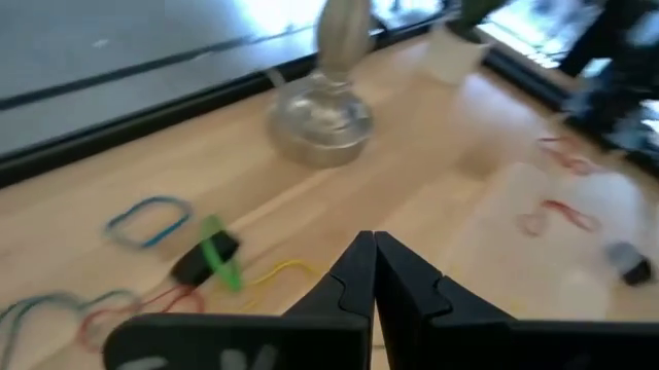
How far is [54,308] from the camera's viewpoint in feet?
0.808

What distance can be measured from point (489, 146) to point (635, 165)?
29.1cm

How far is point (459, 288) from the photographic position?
0.068m

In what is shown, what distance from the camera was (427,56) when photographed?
22.98 inches

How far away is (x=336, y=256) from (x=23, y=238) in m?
0.265

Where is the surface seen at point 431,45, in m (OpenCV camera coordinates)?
(0.171, -0.246, 0.570)

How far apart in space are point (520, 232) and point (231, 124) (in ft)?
1.234

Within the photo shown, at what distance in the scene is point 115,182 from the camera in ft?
1.055

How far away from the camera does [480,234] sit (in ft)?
1.265

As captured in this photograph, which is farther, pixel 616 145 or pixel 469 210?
pixel 616 145

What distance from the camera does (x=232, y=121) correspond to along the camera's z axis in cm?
40.7

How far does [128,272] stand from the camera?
274mm

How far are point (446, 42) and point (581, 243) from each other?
358 millimetres

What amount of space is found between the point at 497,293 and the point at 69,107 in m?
0.502

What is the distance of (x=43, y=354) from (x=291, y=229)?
205 millimetres

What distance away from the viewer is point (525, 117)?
574 millimetres

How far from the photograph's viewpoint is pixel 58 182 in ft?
1.010

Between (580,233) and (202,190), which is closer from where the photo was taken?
(202,190)

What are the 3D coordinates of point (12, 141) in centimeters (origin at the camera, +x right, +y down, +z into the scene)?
(-30.9, -4.6, 31.9)

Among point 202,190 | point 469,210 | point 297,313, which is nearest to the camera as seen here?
point 297,313

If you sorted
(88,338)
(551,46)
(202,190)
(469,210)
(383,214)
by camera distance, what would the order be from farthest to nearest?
1. (551,46)
2. (469,210)
3. (383,214)
4. (202,190)
5. (88,338)

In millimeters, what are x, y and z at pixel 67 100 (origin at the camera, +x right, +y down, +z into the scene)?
(-299, -100, 372)

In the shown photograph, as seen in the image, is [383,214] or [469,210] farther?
[469,210]
